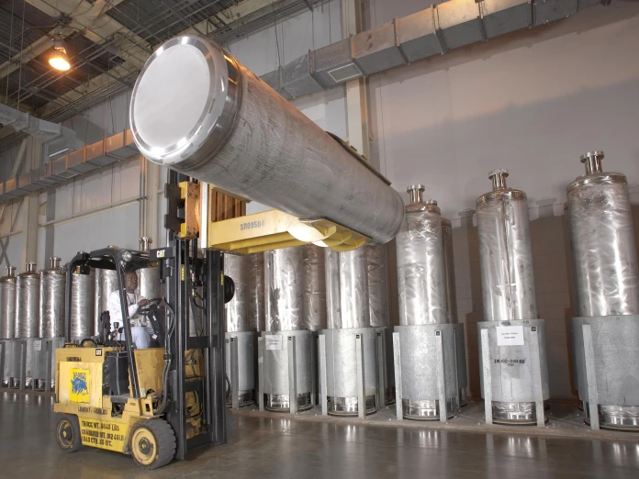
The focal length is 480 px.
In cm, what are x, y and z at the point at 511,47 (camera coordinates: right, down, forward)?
(345, -345, 852)

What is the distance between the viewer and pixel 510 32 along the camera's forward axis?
8.48 metres

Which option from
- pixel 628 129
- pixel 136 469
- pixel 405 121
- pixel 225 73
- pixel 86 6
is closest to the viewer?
pixel 225 73

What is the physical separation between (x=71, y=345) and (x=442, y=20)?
7310mm

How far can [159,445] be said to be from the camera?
4.82 m

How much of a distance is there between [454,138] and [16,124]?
1111cm

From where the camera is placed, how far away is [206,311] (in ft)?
18.9

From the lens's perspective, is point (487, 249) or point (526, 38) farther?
point (526, 38)

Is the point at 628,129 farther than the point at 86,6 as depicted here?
No

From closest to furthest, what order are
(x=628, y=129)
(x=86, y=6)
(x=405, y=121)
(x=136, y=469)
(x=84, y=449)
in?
1. (x=136, y=469)
2. (x=84, y=449)
3. (x=628, y=129)
4. (x=405, y=121)
5. (x=86, y=6)

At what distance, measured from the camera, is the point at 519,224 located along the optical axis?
6440mm

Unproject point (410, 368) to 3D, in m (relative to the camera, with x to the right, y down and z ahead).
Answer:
(1.28, 1.81, 6.67)

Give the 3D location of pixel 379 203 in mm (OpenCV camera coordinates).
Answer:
(560, -337, 4419)

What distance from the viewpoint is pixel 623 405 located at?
5.54 m

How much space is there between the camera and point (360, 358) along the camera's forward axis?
7.03 metres

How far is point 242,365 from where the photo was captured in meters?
8.26

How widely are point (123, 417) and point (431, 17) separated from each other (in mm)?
7335

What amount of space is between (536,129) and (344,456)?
6.28 metres

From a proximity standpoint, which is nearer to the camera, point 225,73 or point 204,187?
point 225,73

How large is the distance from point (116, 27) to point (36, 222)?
8145mm

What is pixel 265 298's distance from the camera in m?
8.21

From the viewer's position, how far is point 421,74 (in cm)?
935

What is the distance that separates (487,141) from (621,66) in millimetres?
2303
